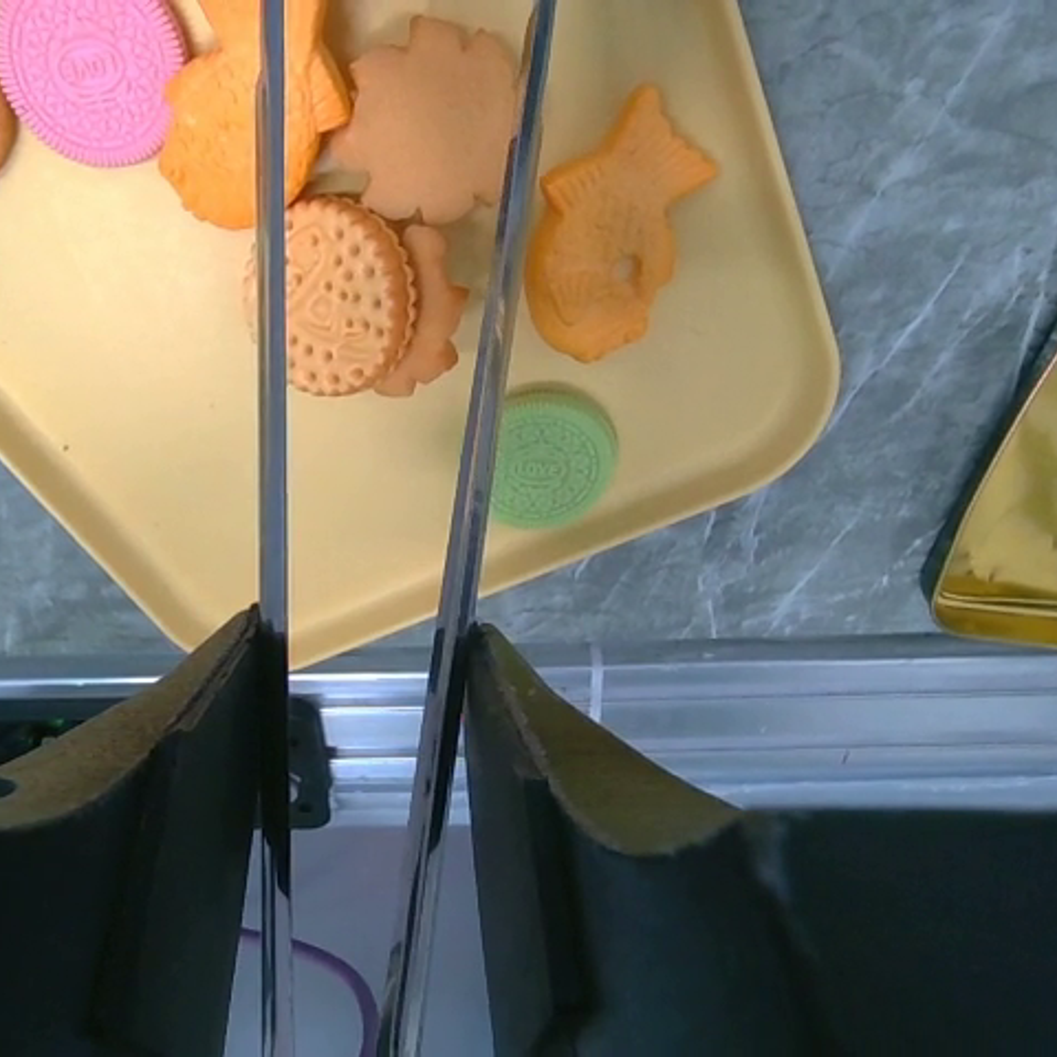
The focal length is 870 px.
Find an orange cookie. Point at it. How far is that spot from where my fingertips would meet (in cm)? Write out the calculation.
Where the fingertips would meet: at (370, 636), depth ≈ 14.9 cm
Orange cookie: at (600, 258), depth ≈ 20.7 cm
Ahead = object depth - fingertip depth = 20.7 - 14.9 = 5.8 cm
Right of the fingertips ≈ 5.3 cm
Down from the fingertips ≈ -8.4 cm
Straight-line distance = √(ahead² + right² + down²) = √(5.8² + 5.3² + (-8.4)²) = 11.5 cm
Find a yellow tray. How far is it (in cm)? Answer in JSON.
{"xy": [58, 298], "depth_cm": 23.4}
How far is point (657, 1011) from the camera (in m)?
0.047
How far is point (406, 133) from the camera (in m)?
0.193
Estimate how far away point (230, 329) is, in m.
0.237
